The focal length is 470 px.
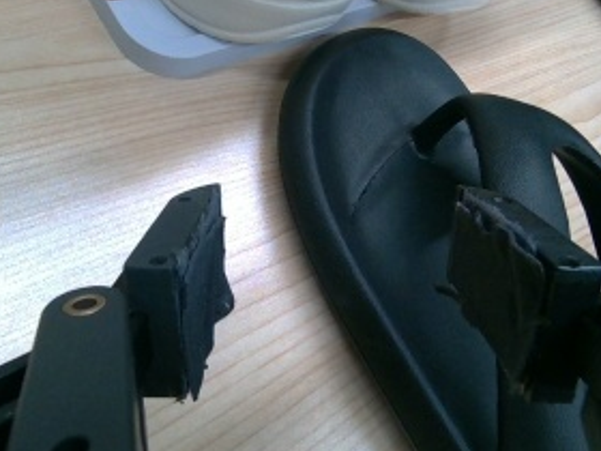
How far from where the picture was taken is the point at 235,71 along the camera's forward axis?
0.626ft

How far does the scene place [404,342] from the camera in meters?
0.154

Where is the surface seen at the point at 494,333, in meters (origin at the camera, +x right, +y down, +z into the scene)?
(0.036, 0.020, 0.088)

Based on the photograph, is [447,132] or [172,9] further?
[447,132]

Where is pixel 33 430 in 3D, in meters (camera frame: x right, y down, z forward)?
(-0.028, 0.022, 0.049)

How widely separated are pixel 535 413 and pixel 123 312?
126mm

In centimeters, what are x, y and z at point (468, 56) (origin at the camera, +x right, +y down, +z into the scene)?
(9.3, -9.3, 25.7)

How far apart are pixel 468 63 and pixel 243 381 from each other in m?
0.206

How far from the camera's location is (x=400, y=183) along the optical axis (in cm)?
18.7

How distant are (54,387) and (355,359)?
13.2cm

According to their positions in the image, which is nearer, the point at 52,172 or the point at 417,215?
the point at 52,172

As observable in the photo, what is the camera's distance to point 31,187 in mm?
145

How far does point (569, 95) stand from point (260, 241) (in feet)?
0.753

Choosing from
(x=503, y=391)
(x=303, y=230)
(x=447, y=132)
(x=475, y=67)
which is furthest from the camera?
(x=475, y=67)

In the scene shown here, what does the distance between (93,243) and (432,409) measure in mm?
121

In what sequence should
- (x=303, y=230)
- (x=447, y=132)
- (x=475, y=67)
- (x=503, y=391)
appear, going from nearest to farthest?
(x=503, y=391)
(x=303, y=230)
(x=447, y=132)
(x=475, y=67)

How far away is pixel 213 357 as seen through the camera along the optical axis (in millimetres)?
152

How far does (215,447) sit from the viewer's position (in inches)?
5.68

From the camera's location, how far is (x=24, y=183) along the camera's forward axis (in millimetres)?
145

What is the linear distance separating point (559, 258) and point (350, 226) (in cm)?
9.6

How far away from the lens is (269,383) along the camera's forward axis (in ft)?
0.516

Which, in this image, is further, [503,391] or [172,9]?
[172,9]

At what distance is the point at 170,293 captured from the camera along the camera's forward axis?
0.236 ft
